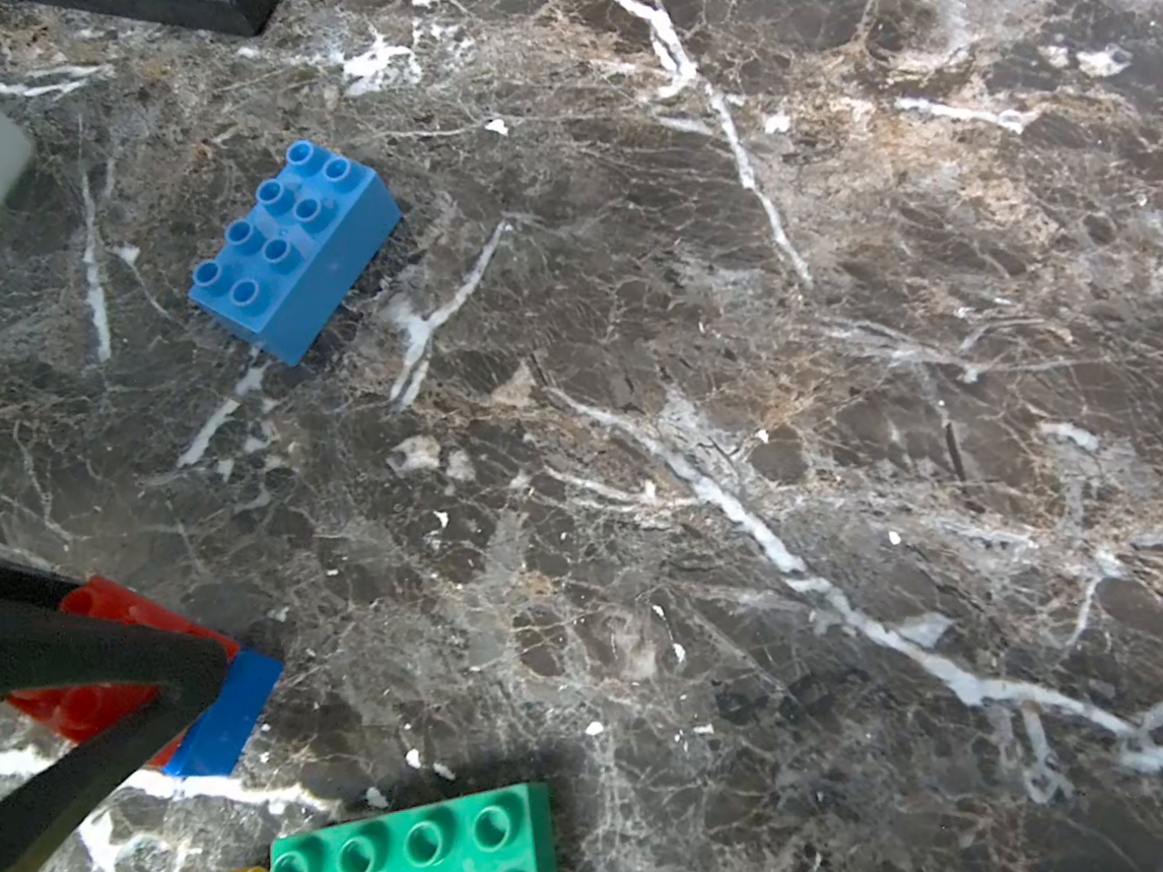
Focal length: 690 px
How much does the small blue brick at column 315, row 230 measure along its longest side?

About 0.063 m.

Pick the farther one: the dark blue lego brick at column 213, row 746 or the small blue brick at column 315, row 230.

The small blue brick.

